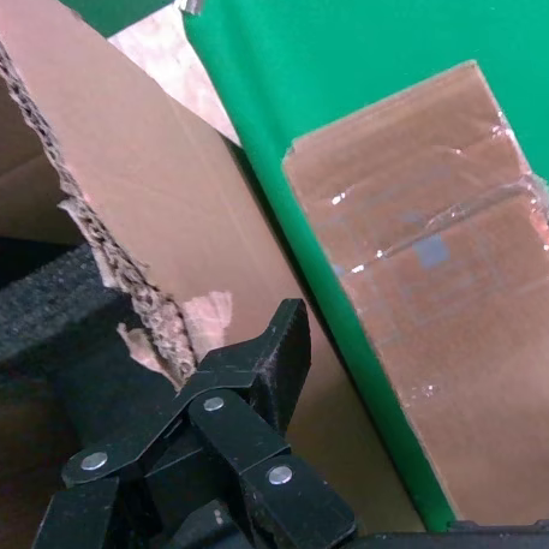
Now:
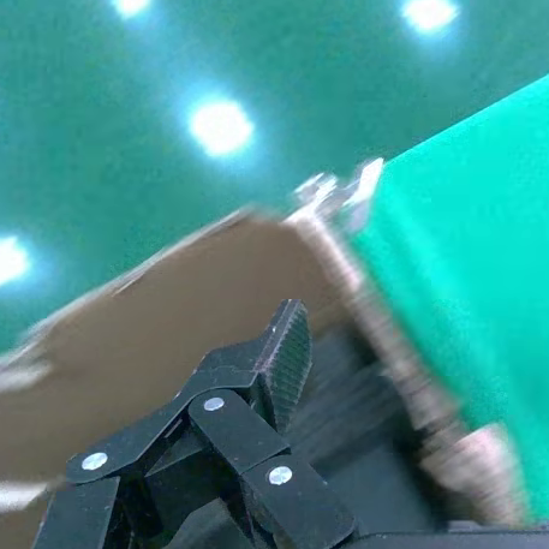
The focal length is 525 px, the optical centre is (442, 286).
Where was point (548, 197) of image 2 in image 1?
out of view
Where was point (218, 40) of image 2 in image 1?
out of view
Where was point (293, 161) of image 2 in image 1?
out of view
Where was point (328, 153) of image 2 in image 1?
out of view
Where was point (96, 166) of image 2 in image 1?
out of view
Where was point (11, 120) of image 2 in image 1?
out of view
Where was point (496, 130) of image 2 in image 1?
out of view
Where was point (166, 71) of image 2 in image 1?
out of view
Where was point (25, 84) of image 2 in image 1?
out of view
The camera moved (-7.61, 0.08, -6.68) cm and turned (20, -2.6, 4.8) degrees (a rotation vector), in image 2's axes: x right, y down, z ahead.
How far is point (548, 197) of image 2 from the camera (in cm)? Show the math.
In image 1: out of view, so can't triangulate
Estimated depth ≈ 41.5 cm
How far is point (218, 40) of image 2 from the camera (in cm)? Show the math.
In image 1: out of view, so can't triangulate
Estimated depth ≈ 51.5 cm
